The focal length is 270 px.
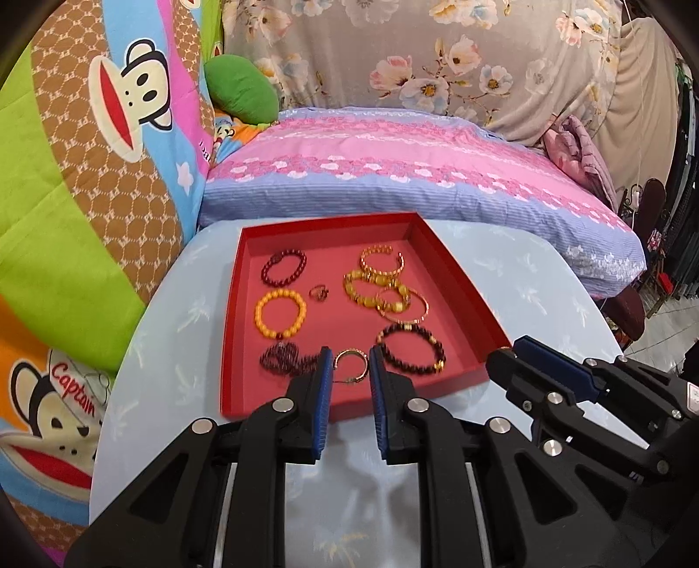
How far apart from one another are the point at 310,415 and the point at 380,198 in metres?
0.435

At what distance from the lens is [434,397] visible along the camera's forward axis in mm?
210

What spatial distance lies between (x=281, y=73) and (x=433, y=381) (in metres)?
1.194

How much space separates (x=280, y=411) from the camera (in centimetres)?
7.4

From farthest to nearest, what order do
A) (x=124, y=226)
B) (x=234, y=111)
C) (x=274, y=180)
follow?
(x=234, y=111) → (x=274, y=180) → (x=124, y=226)

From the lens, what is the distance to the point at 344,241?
1.200 feet

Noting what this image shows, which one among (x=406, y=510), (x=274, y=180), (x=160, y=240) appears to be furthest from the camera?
(x=274, y=180)

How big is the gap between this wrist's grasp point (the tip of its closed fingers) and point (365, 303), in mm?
164

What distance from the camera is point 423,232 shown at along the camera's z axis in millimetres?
344

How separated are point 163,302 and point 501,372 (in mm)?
358

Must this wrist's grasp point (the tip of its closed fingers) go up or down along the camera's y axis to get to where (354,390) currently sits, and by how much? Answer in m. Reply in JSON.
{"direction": "down", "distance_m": 0.057}

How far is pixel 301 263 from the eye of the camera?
1.103 feet

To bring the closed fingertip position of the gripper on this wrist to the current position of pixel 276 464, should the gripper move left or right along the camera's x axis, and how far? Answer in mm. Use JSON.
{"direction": "left", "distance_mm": 18}

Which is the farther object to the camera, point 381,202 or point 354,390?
point 381,202

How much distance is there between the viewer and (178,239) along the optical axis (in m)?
0.355

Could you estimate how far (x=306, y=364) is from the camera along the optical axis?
23.5 centimetres

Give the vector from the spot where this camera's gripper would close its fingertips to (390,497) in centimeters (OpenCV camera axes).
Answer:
(3.2, 12.9, 2.6)

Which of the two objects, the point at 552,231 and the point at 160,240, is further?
the point at 552,231

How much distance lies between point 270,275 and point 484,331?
0.835 ft

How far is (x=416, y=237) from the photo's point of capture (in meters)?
0.364

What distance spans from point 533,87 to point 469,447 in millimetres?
1389

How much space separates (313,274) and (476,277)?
217 millimetres

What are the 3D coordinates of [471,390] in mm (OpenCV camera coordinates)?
(115, 101, 222)

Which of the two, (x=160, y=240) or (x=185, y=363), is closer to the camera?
(x=185, y=363)

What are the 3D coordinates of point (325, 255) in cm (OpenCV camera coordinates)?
(-3.2, -3.7, 35.6)

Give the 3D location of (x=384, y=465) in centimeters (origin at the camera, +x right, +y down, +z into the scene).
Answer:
(2.8, 14.4, 17.7)

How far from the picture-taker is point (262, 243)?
13.36 inches
